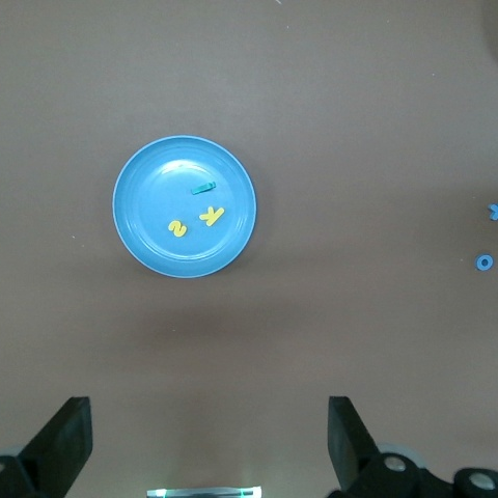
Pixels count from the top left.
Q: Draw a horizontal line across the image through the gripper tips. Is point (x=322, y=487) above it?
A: No.
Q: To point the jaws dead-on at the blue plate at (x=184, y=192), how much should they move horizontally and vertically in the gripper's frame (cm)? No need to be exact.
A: Left 6 cm; up 11 cm.
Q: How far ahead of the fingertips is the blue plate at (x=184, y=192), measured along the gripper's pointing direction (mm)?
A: Roughly 414 mm.
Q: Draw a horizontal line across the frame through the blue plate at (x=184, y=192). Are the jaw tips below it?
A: Yes.
